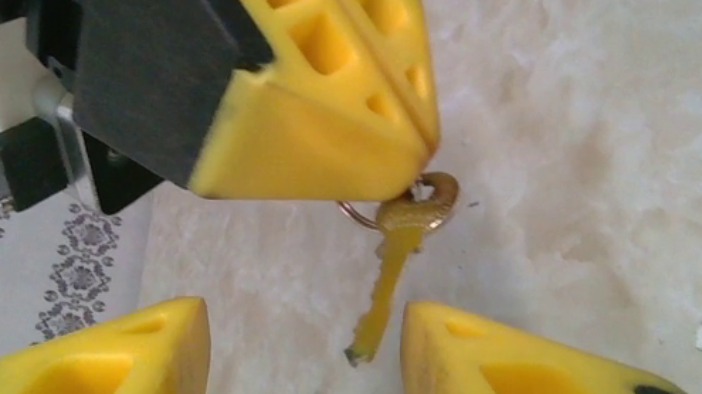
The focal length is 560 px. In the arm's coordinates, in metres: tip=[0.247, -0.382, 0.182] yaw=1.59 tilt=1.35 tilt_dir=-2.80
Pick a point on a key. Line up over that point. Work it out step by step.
Key: at (396, 255)
Spot straight below the gripper: below the picture
Offset right in the picture ≈ 0.008 m
Offset up in the picture ≈ 0.015 m
Picture right, in the arm's axes = (cos(yaw), sin(yaw)) = (cos(1.59), sin(1.59)) = (-0.019, 1.000)
Picture up, in the arm's axes = (-sin(yaw), cos(yaw)) = (-1.000, -0.019)
Move = offset right · picture right + offset up · picture up = 0.008 · (-0.019, 1.000) + 0.015 · (-1.000, -0.019) = (-0.015, 0.008) m
Goal = tip + move = (0.247, -0.382) + (-0.015, 0.008) = (0.232, -0.374) m
Distance to move = √((-0.015)² + 0.008²) = 0.017 m
Lined up before moving (within 0.02 m)? 0.017 < 0.02, so yes
